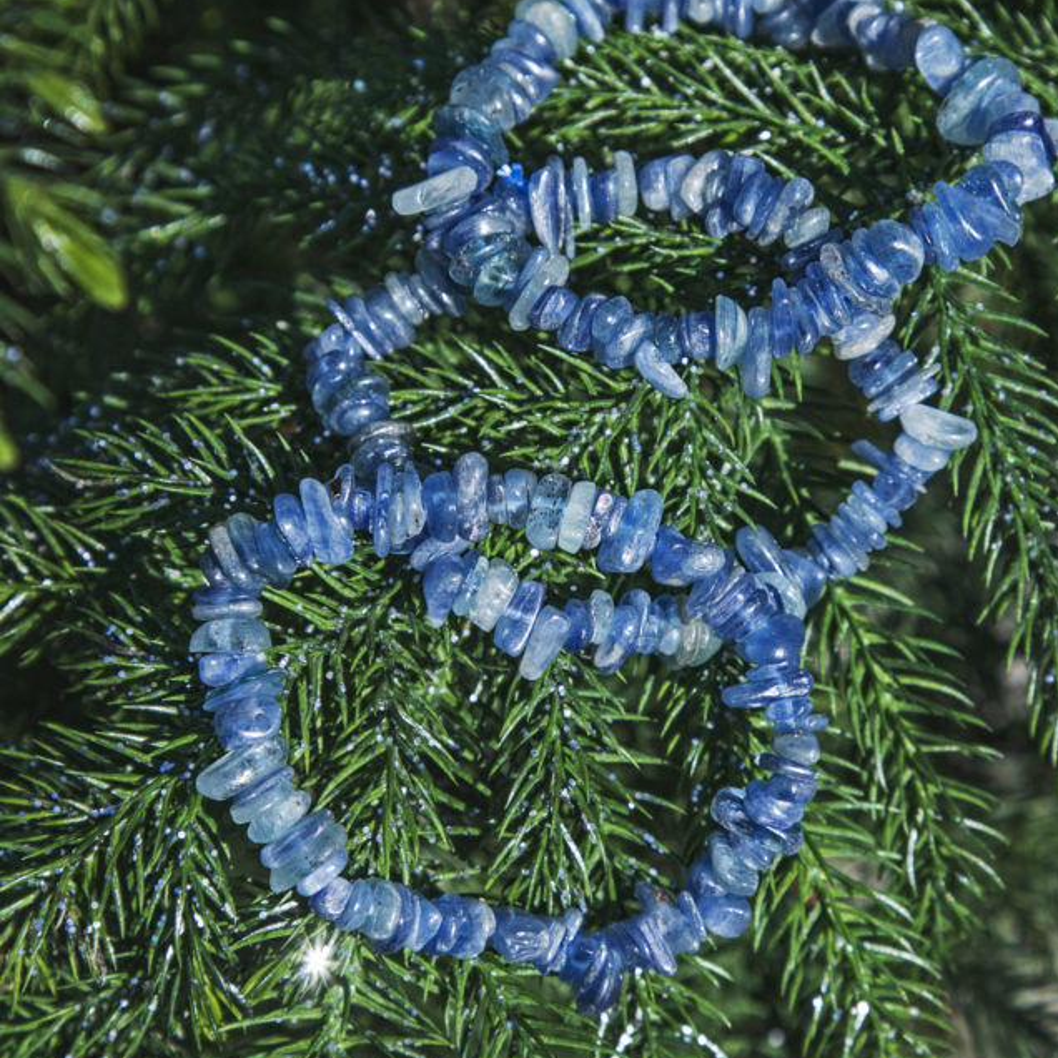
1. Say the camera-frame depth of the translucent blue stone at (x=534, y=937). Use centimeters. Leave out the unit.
19.7
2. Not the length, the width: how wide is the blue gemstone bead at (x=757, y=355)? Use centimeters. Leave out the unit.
0.3
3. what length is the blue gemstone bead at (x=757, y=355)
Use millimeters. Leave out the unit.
10
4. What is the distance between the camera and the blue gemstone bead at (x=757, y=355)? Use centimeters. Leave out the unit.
20.5
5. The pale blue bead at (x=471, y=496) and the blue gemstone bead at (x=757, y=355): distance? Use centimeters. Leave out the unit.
3.6
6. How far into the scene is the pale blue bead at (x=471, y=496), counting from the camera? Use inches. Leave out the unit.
7.8
